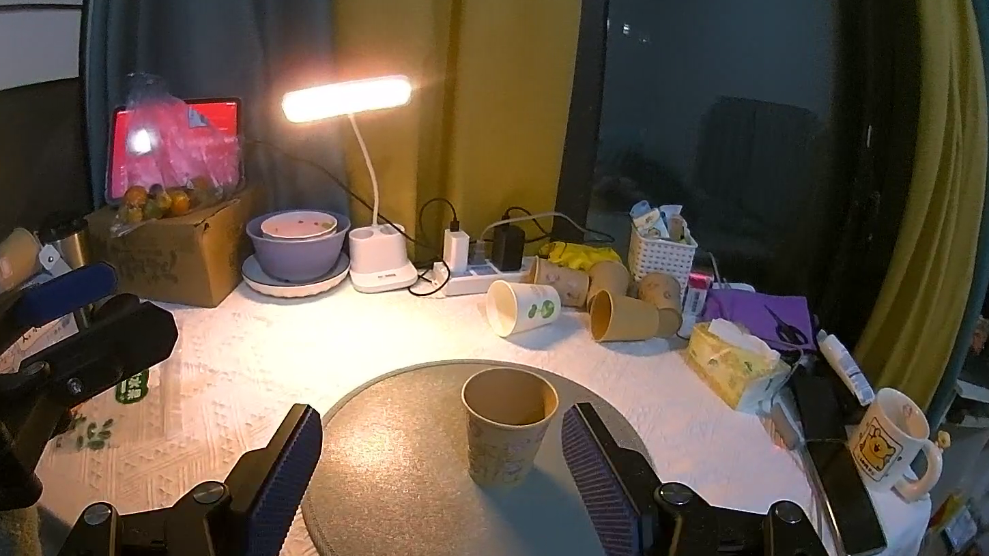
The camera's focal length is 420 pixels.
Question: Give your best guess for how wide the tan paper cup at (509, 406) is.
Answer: 57 mm

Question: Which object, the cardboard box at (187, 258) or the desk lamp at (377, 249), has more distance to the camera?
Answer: the desk lamp

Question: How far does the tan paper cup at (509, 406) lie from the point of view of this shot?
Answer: 336 mm

